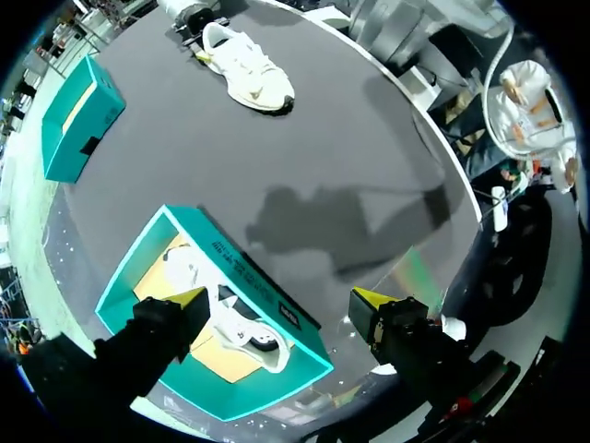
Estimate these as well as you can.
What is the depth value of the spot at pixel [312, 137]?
Roughly 0.383 m.
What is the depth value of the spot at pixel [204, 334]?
Roughly 0.365 m.
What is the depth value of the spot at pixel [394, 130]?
Roughly 0.403 m.
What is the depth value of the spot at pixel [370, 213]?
Roughly 0.400 m.
